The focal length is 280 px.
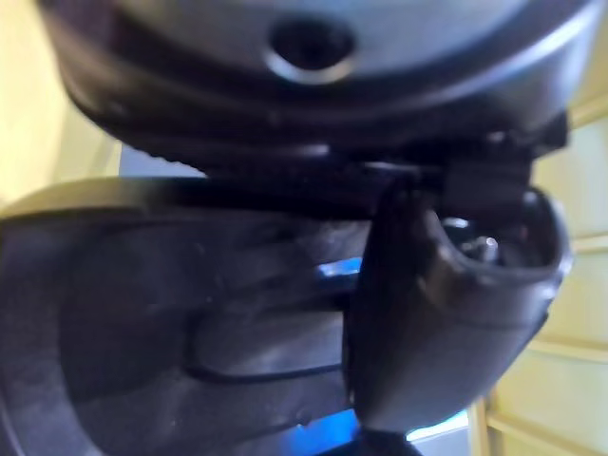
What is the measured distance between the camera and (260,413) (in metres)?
0.090

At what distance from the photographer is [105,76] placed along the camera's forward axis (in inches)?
1.88

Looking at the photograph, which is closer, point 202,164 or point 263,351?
point 202,164

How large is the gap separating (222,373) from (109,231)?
5.0 centimetres

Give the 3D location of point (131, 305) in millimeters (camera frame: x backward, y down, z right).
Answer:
(-75, 16, -49)

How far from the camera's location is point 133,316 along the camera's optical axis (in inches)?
2.99

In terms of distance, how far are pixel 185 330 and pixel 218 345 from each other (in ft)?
0.033

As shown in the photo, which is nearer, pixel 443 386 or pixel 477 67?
pixel 477 67

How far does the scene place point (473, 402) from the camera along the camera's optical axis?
7.0cm

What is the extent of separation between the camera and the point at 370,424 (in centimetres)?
8.4

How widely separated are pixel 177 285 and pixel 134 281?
10 millimetres

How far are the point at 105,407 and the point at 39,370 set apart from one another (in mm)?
19

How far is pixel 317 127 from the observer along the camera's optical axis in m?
0.050

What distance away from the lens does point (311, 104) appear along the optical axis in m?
0.048

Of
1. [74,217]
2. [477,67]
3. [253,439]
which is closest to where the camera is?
[477,67]

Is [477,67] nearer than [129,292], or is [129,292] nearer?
[477,67]

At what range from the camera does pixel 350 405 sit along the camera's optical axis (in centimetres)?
9.1

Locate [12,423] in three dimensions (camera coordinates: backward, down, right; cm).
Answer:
(-6.6, 4.3, -7.4)

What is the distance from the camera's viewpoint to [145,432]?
0.268 feet

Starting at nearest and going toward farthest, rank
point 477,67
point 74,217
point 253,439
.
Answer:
point 477,67
point 74,217
point 253,439

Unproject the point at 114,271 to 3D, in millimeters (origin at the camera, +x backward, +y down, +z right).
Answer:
(-72, 7, -51)

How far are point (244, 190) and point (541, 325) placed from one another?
71 millimetres
